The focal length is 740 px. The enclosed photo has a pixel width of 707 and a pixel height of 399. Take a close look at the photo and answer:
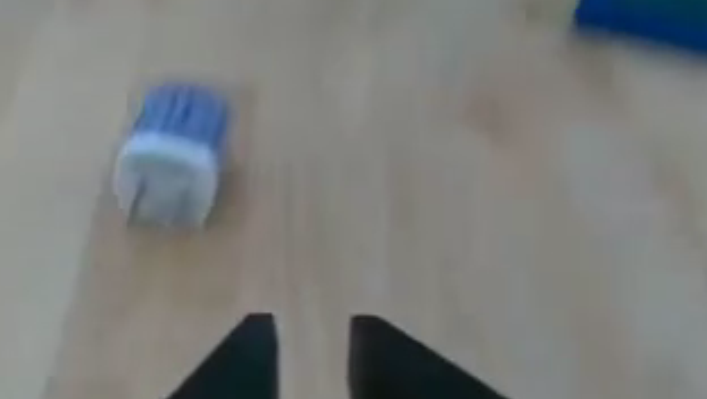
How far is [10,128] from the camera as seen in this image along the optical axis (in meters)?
0.25

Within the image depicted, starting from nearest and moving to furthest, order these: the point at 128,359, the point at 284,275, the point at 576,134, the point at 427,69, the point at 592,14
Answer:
the point at 128,359, the point at 284,275, the point at 576,134, the point at 427,69, the point at 592,14

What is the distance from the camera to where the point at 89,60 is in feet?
0.93

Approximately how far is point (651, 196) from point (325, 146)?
107mm

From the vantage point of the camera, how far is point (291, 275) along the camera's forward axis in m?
0.21

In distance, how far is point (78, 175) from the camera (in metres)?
0.24

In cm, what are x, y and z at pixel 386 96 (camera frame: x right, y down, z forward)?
(1.1, -3.9, 28.2)

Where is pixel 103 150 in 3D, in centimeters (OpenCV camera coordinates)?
(-8.7, -1.7, 24.6)

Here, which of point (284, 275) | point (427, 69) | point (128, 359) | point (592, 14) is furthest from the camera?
point (592, 14)

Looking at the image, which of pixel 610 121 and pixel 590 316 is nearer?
pixel 590 316

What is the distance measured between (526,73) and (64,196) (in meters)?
0.18

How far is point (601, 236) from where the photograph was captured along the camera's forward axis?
9.39 inches

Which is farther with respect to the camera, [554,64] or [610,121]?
[554,64]

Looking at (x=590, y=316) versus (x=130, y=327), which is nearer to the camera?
(x=130, y=327)

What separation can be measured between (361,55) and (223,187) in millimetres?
93

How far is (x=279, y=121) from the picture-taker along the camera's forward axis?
0.27 m

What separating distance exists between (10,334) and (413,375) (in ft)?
0.48

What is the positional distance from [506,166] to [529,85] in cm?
5.1

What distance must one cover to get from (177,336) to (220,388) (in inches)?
4.86

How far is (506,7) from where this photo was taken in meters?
0.34

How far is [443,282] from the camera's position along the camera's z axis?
219 millimetres

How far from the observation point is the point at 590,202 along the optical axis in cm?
24.9

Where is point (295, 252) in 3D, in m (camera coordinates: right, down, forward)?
(-0.018, 0.016, 0.221)
